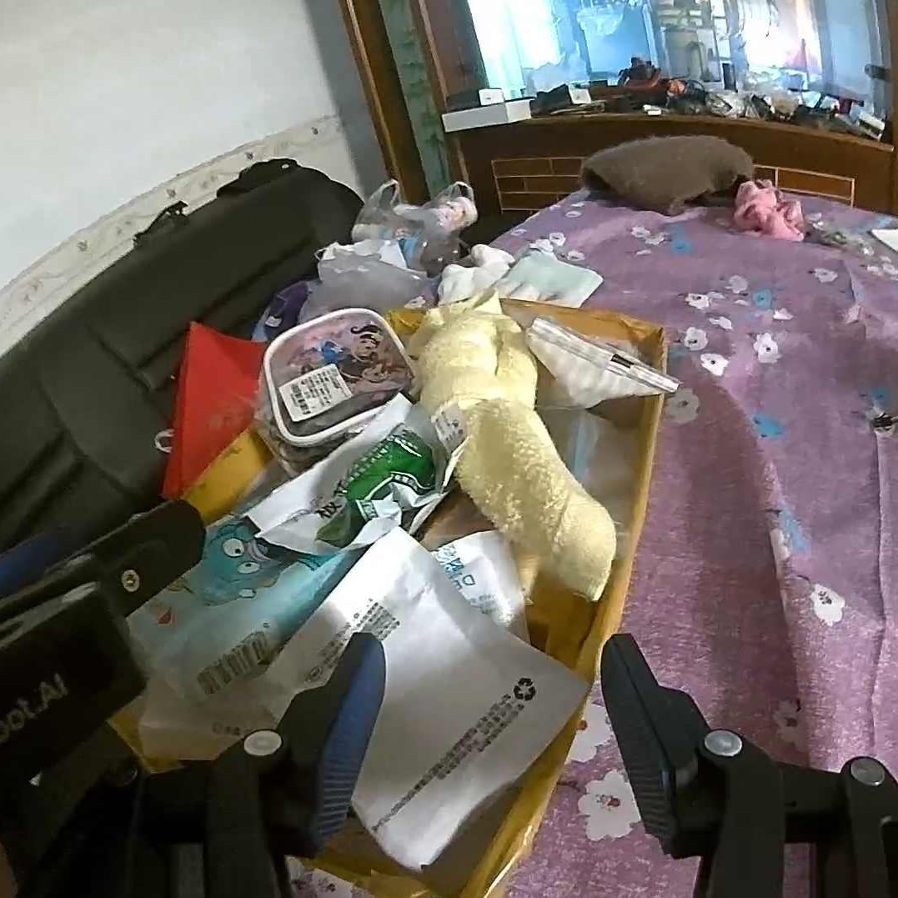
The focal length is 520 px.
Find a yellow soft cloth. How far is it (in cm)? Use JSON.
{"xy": [477, 366], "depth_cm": 19.4}
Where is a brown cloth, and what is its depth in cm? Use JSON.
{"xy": [657, 174], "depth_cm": 50.2}
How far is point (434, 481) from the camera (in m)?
0.18
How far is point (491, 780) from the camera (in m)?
0.11
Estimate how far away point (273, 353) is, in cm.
24.1
